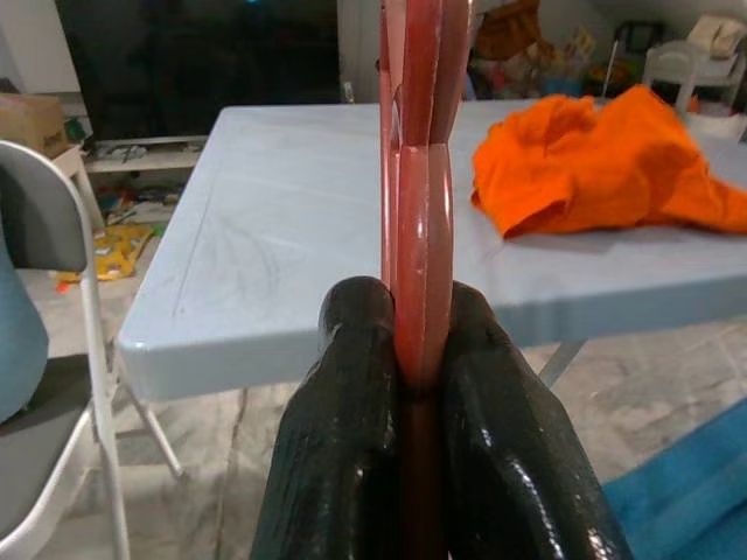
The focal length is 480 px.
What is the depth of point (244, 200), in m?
0.47
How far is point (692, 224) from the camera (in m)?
0.42
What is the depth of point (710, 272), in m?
0.36
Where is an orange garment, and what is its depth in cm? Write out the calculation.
Location: (564, 168)
Edge pixels: (474, 164), (704, 159)
Size in the image = √((704 - 474)² + (164 - 159)²) = 230 px
Real size ≈ 19.1 cm
Distance from the camera = focal length × real size / size in the image = 480 × 19.1 / 230 = 39.9 cm
